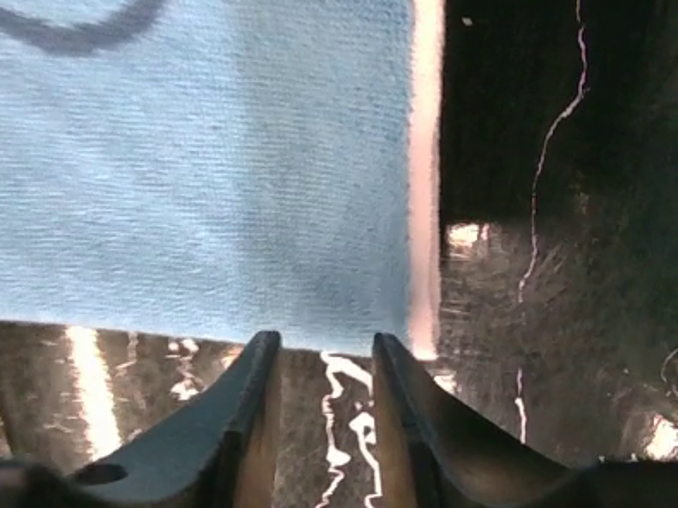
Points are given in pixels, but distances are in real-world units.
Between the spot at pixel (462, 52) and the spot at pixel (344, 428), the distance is 119 millimeters.
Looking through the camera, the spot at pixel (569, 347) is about 177 millimeters away.
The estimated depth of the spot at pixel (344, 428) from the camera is 209 millimeters.
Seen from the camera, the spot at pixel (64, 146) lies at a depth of 157 millimeters.
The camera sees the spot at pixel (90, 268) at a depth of 173 millimeters.
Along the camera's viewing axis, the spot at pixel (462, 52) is 145 millimeters out.
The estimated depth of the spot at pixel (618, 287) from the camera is 166 millimeters.
